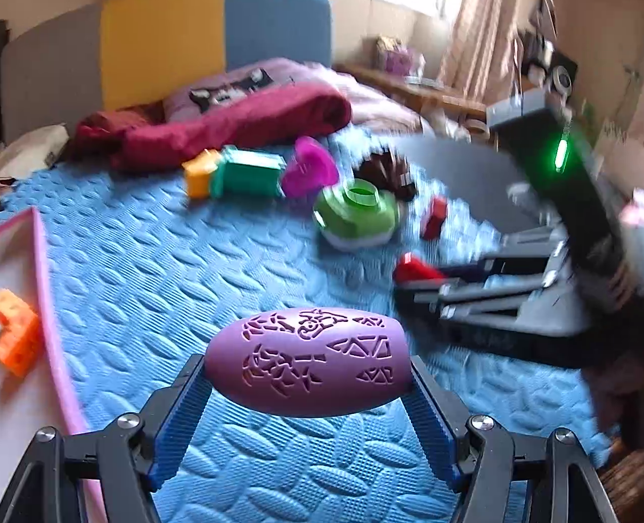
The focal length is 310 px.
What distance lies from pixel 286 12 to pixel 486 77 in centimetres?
118.7

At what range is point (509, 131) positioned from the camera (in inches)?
3.45

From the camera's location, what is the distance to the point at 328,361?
9.6cm

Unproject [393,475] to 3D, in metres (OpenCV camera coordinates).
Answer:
(0.037, 0.105, 0.124)

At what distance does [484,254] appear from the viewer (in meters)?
0.19

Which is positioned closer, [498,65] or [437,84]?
[437,84]

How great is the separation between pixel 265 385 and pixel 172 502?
85 millimetres

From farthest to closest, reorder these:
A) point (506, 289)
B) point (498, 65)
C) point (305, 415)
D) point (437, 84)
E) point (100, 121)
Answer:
point (498, 65), point (437, 84), point (100, 121), point (506, 289), point (305, 415)

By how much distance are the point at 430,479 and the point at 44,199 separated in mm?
440

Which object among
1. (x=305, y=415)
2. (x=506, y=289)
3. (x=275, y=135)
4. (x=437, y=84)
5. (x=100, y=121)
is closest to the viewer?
(x=305, y=415)

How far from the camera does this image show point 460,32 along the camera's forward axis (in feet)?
3.85

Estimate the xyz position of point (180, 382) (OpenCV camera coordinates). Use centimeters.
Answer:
(-4.6, 3.9, 8.8)

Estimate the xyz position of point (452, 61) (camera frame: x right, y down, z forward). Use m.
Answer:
(0.704, -1.062, 1.289)

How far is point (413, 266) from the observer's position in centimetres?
20.5

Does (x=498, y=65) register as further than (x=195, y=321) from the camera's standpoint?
Yes

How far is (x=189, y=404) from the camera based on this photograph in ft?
0.28

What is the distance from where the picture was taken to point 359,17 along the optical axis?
1.09 meters

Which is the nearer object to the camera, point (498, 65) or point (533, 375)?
point (533, 375)

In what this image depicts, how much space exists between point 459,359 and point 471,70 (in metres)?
1.69

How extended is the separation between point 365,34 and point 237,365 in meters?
1.54

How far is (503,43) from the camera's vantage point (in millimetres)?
1165

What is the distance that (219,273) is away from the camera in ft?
0.68

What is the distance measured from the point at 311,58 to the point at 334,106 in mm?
700
